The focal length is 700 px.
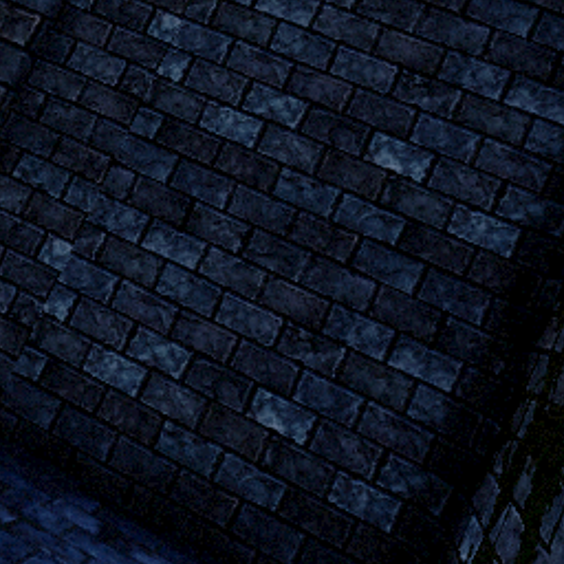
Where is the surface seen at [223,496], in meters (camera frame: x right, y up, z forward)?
(-0.32, -1.13, 3.93)

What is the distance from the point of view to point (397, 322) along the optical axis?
3843 millimetres

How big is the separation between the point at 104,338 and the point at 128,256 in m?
0.48

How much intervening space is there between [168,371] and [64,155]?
143 centimetres

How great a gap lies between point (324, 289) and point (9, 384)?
191 centimetres

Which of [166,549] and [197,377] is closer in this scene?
[166,549]

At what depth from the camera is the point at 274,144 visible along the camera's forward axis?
3.98m

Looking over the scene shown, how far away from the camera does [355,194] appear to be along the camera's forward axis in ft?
12.8

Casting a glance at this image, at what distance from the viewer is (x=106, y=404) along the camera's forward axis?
159 inches

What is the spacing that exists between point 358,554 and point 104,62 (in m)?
3.11

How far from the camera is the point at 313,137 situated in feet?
12.9

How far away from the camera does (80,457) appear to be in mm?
4044

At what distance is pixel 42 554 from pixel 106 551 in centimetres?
36

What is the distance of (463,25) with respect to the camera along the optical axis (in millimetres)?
3861

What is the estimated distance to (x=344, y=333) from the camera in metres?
3.88

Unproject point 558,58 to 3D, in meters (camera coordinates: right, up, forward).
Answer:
(1.50, 1.23, 3.79)

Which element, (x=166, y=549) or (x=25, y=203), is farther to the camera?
(x=25, y=203)

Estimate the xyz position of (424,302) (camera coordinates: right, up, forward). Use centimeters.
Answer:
(75, -9, 383)

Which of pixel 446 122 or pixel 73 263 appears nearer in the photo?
pixel 446 122

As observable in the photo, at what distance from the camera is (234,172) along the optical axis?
13.1 feet

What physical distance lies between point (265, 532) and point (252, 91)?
243 centimetres
